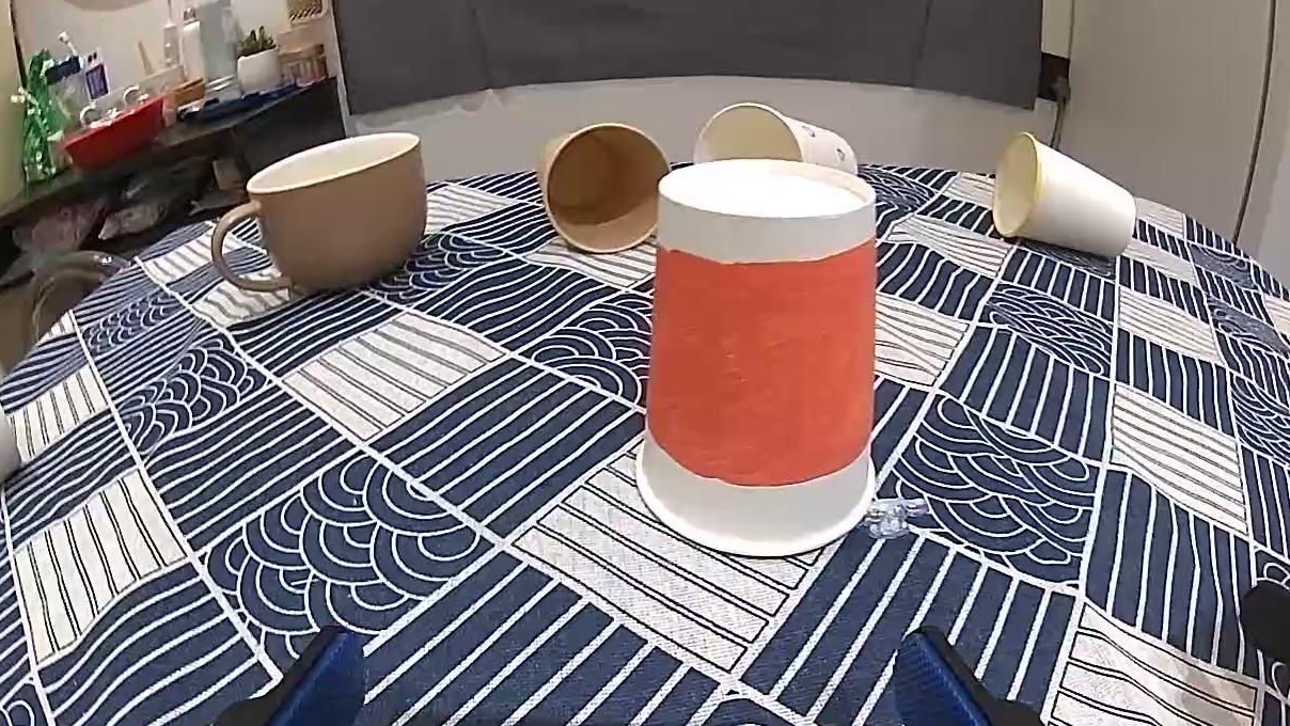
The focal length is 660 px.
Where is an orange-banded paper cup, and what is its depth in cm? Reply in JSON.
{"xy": [755, 453], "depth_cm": 16.1}
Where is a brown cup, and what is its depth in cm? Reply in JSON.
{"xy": [601, 173], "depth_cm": 34.3}
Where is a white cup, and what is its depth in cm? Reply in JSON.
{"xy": [1052, 198], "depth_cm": 32.5}
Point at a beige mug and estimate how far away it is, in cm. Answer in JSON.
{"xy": [340, 212], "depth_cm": 28.6}
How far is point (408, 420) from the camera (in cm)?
23.1
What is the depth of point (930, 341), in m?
0.264
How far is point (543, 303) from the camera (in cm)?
29.8
